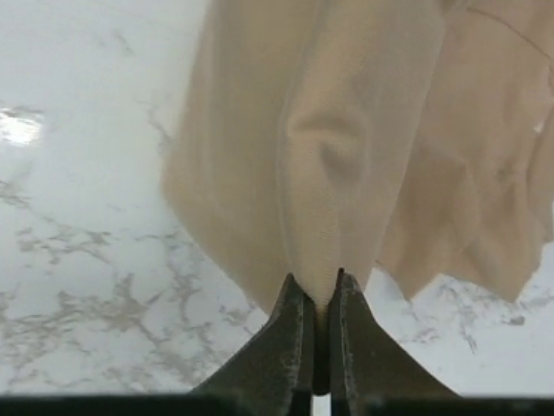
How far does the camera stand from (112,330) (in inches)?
12.74

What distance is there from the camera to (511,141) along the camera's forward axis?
0.352 m

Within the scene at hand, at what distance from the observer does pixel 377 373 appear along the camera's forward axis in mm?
83

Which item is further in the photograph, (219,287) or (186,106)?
(219,287)

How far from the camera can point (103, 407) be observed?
0.115 feet

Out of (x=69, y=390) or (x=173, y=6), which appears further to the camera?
(x=69, y=390)

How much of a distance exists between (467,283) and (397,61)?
19.6 cm

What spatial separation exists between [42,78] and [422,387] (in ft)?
0.836

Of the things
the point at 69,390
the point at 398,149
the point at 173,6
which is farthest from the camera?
the point at 69,390

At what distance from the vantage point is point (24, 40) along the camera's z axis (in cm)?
27.5

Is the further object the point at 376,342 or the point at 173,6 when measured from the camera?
the point at 173,6

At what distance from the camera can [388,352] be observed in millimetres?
92

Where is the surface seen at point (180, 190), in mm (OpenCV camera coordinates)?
(-49, -9, 307)

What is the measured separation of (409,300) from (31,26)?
25.9 cm

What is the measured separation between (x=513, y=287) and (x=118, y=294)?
25.6 centimetres

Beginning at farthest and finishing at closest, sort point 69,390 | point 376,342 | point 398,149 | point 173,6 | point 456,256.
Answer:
point 456,256, point 69,390, point 173,6, point 398,149, point 376,342

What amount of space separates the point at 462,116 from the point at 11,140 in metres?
0.241

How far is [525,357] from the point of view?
1.372 ft

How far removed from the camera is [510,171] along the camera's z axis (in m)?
0.357

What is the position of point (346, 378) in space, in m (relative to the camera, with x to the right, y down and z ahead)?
(0.010, 0.025, 0.083)

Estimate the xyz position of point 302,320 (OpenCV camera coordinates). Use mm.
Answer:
(5, 21, 110)

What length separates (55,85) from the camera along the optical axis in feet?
0.929

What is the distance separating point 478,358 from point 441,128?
178 mm
